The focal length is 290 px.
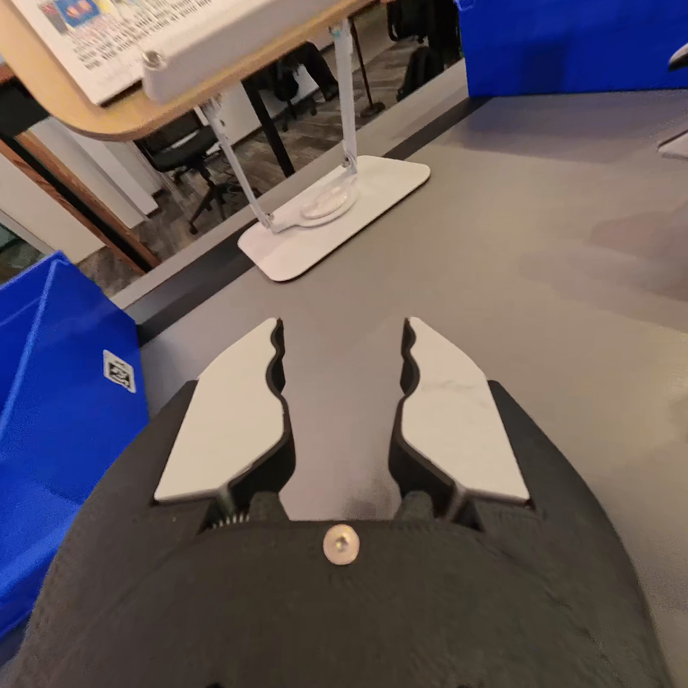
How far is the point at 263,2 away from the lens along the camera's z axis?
201 mm

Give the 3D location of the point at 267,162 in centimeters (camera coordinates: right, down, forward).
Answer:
(-79.8, -189.3, 301.1)

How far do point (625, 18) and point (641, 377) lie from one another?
0.345 meters

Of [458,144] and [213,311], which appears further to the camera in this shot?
[458,144]

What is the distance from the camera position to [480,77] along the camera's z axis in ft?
1.282

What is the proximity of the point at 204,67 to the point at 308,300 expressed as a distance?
0.603 ft

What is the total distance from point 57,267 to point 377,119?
510mm

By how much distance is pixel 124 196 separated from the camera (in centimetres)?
304.5

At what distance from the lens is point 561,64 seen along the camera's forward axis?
31.7 cm

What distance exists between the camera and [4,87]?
920mm

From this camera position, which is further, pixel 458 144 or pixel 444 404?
pixel 458 144

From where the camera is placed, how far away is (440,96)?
1.521 feet

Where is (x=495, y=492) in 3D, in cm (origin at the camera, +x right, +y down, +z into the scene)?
(3.2, 3.1, 6.1)

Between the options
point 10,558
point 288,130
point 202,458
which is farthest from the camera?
point 288,130

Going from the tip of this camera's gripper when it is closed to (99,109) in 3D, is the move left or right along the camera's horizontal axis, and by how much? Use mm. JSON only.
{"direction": "left", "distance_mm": 172}

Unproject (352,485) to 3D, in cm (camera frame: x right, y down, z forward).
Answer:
(0.5, 8.0, 16.5)

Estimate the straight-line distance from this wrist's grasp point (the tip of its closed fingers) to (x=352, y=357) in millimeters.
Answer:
78

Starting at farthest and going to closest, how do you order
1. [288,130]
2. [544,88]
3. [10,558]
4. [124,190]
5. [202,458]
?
[288,130] → [124,190] → [544,88] → [10,558] → [202,458]

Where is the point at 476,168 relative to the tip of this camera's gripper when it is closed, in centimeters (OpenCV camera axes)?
(14.1, -17.6, 16.5)

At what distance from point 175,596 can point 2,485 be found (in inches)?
15.05

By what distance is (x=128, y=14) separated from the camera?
20.5cm

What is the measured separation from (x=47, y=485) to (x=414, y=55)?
2.771 m

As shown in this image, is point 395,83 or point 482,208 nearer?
point 482,208

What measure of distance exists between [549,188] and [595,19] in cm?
18.4

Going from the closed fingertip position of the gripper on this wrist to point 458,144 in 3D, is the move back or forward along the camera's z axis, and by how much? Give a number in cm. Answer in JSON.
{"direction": "forward", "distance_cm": 20.9}

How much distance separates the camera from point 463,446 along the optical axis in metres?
0.070

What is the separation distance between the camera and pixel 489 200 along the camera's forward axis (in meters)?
0.271
